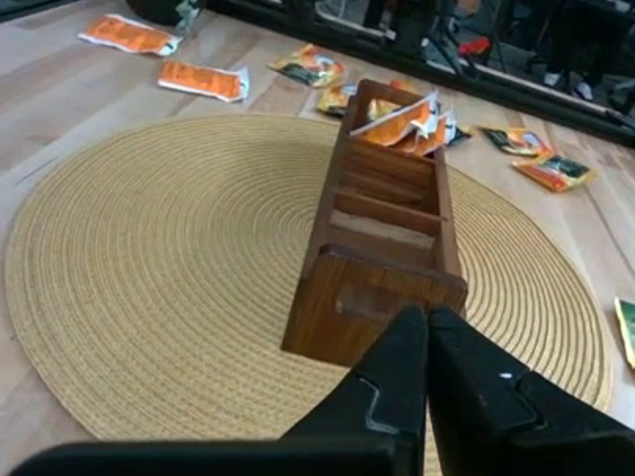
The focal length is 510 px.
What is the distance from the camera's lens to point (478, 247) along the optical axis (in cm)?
36.6

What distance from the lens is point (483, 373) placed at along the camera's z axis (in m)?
0.071

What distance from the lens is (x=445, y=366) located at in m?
0.080

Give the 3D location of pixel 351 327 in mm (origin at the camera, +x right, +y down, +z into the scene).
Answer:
(16, 40, 230)

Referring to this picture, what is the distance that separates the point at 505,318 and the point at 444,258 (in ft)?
0.276

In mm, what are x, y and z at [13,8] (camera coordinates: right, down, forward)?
(-283, -216, 523)

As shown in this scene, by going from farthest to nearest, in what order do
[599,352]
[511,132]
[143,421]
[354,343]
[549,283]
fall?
[511,132] > [549,283] > [599,352] > [354,343] > [143,421]

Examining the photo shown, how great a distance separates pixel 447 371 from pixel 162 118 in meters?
0.390

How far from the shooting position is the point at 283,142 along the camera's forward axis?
1.430 ft

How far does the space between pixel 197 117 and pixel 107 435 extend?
0.964 ft

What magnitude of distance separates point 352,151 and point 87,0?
0.427 m

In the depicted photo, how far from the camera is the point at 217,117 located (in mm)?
445

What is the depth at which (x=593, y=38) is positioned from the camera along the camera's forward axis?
3.831 meters

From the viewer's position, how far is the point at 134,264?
0.283 m

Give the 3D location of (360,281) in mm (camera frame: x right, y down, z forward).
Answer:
(19, 19, 216)

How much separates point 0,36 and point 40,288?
0.325 m

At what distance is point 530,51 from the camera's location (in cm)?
412.7

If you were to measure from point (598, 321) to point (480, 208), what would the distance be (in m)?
0.134

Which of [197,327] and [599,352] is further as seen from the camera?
[599,352]

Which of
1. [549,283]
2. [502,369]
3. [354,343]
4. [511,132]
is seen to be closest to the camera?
[502,369]

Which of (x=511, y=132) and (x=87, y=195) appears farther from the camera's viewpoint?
(x=511, y=132)

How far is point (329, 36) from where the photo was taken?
0.691 meters
